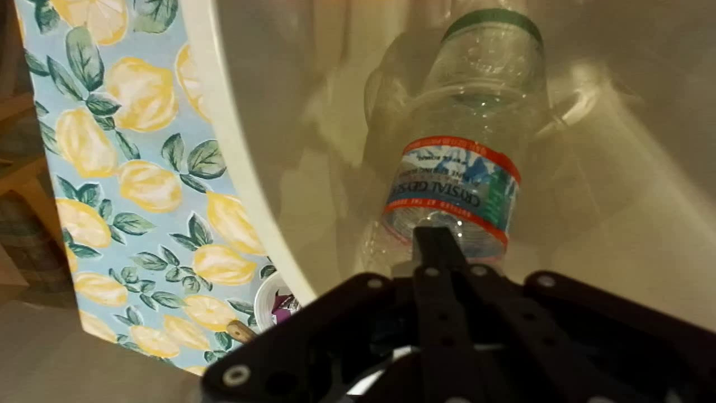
depth offset the point at (38, 370) relative to the point at (139, 28) (mm) = 955
the point at (127, 172) camera distance (mm) = 449
farther one between the point at (236, 351) and the point at (16, 242) = point at (16, 242)
